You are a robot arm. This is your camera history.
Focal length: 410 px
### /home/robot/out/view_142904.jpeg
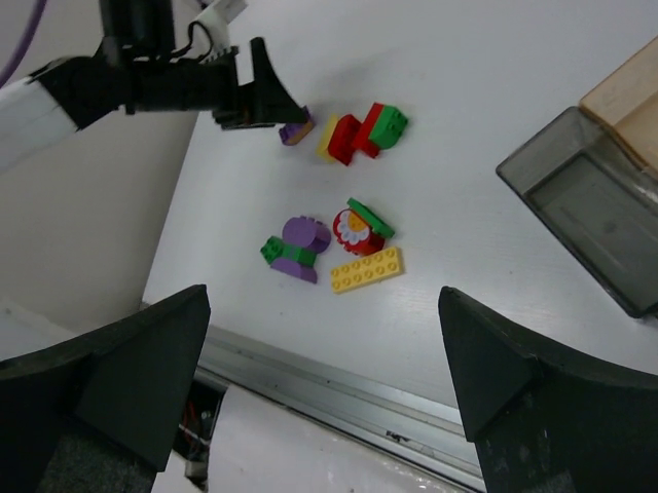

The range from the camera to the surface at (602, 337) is 32.5 cm.
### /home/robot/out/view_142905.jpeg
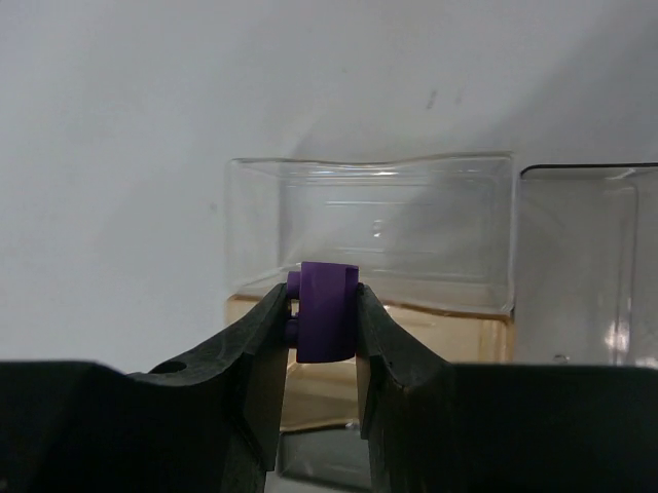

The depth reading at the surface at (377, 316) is 10.9 cm.
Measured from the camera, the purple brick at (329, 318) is 14.0 cm away.
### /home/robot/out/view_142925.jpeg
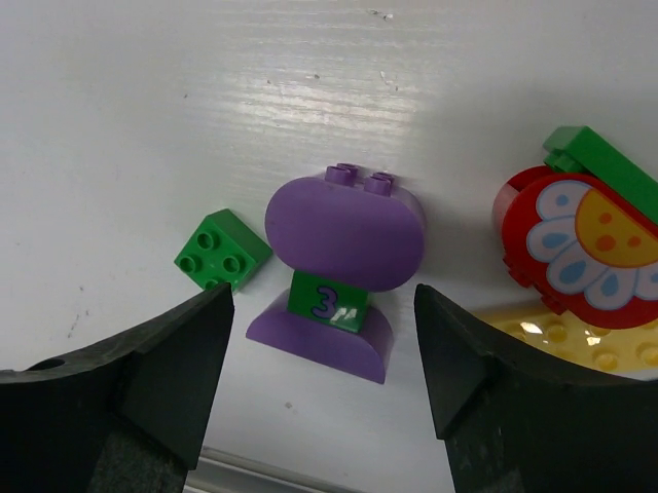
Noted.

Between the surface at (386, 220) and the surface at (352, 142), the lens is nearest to the surface at (386, 220).
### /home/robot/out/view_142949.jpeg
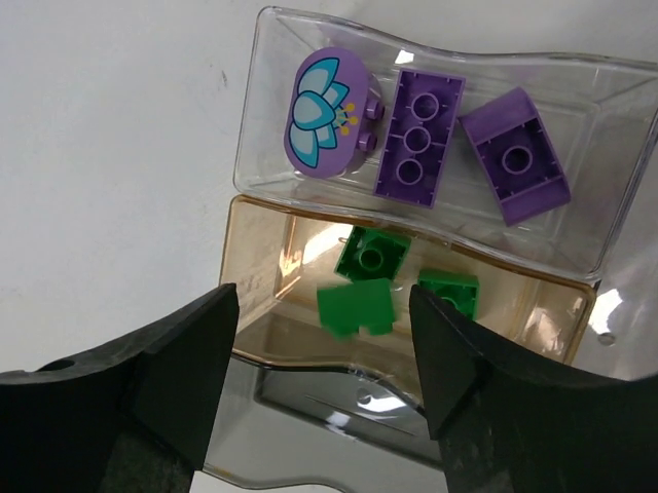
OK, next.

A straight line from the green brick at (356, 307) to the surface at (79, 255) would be 22.4 cm long.
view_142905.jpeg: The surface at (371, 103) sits 27.6 cm from the camera.
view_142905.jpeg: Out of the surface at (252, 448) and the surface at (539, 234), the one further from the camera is the surface at (539, 234).
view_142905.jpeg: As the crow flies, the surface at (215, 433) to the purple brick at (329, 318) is 7.9 cm.
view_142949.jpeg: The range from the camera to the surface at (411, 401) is 19.9 cm.
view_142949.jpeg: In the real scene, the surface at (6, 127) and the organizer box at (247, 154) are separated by 20.0 cm, point to point.
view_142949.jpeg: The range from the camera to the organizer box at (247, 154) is 25.1 cm.
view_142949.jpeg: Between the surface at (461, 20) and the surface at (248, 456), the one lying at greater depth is the surface at (248, 456).
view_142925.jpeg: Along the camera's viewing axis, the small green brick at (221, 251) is 18.3 cm out.
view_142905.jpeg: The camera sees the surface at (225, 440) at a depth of 6.7 cm.
